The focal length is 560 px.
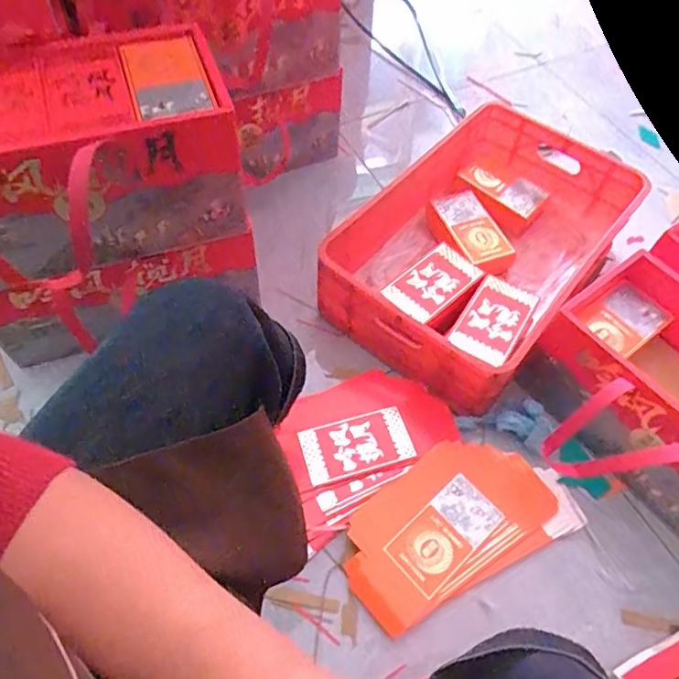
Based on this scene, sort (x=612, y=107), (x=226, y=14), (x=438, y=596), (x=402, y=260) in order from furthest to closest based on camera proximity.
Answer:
(x=612, y=107)
(x=402, y=260)
(x=226, y=14)
(x=438, y=596)

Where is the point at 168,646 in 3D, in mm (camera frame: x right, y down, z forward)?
(-69, 125, 226)

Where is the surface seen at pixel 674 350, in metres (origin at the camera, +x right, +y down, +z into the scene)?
(0.505, 0.016, 0.836)

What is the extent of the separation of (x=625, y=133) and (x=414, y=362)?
958mm

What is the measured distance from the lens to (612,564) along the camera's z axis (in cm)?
77.6

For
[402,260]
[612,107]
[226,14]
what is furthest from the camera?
[612,107]

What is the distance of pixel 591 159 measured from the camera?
1.102 m

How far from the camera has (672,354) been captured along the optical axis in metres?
0.841

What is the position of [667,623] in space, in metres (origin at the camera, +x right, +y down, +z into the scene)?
(0.435, 0.377, 0.737)

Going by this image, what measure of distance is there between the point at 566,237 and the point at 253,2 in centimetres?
72.5

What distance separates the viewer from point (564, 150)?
1146 mm

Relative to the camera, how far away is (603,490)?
83.6 centimetres

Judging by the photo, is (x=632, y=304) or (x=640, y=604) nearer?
(x=640, y=604)

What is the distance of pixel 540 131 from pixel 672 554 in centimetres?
81.6

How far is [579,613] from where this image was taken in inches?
28.87

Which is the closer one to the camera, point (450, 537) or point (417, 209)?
point (450, 537)

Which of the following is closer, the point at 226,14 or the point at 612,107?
the point at 226,14

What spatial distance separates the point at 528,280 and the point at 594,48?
0.932 meters

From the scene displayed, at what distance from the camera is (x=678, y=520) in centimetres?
78.1

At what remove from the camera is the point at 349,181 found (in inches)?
57.14

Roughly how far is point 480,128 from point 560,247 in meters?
0.297

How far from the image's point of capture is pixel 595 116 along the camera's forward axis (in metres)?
1.449

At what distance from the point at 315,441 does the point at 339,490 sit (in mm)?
80
